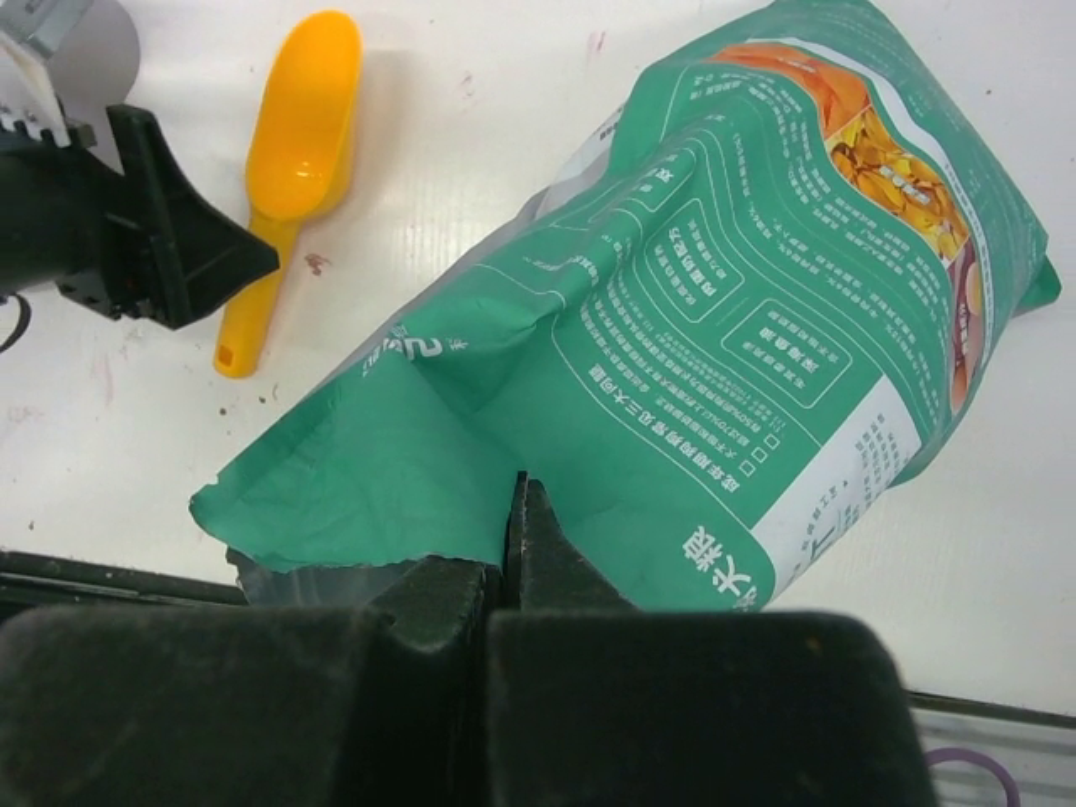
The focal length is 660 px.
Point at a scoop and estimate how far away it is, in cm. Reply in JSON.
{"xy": [300, 155], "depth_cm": 38.9}
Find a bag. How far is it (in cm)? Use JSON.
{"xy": [727, 335], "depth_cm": 17.4}
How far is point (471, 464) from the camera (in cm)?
12.6
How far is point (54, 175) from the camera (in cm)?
27.8
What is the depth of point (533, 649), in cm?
3.3
